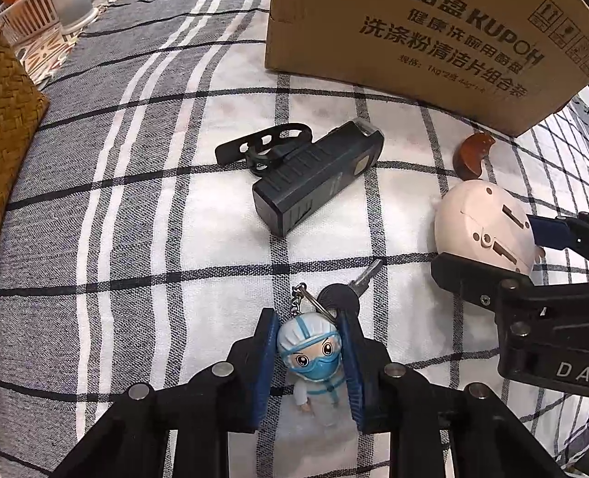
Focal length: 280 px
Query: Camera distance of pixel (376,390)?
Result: 69 millimetres
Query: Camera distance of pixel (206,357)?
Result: 118 millimetres
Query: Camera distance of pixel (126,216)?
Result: 130 millimetres
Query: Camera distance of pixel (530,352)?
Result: 60 millimetres
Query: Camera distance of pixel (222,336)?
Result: 121 millimetres
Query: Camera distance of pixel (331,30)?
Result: 129 millimetres
